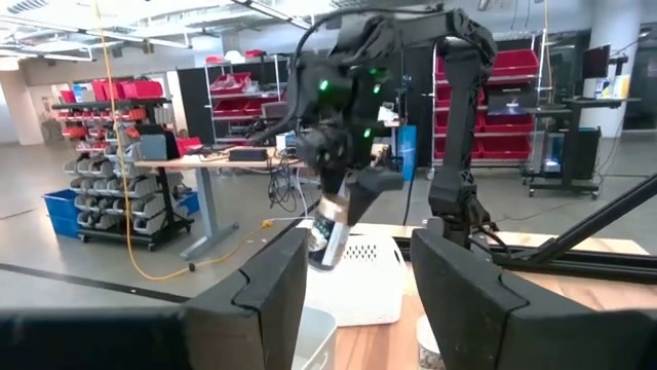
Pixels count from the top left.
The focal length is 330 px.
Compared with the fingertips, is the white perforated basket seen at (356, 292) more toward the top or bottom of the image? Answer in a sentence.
The white perforated basket seen at (356, 292) is nearer the bottom of the image than the fingertips.

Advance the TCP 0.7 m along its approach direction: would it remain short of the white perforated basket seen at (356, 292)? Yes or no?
no

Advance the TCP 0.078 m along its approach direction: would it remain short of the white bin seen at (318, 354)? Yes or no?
yes

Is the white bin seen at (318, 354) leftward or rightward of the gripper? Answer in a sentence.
The lateral correction needed for the white bin seen at (318, 354) is to the left.

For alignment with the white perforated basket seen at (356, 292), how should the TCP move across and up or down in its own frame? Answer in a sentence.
In gripper coordinates, pointing the fingers straight at the white perforated basket seen at (356, 292) calls for a shift of 0.025 m right and 0.246 m down.

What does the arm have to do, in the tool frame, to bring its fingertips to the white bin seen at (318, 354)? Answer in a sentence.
Using the gripper's own axes, the move from the fingertips to the white bin seen at (318, 354) is 0.024 m left, 0.223 m down and 0.167 m forward.

